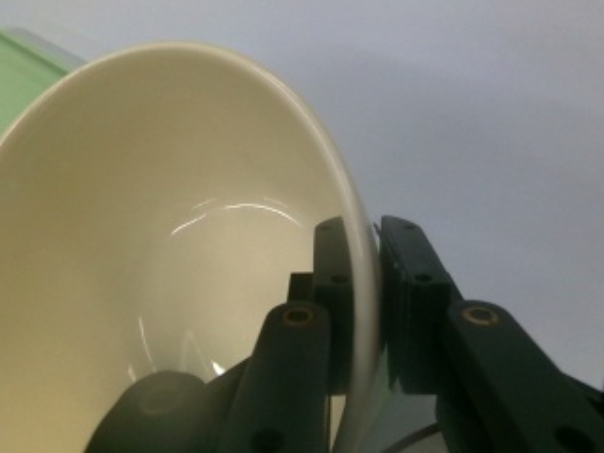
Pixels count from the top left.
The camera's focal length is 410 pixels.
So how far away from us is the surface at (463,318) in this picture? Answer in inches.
2.7 inches
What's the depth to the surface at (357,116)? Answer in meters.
0.182 meters
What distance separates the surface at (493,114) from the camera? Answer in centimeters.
15.9 centimeters
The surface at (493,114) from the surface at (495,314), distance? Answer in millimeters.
118 millimeters
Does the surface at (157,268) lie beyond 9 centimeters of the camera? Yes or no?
Yes
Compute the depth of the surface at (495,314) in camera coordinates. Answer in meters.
0.068 meters
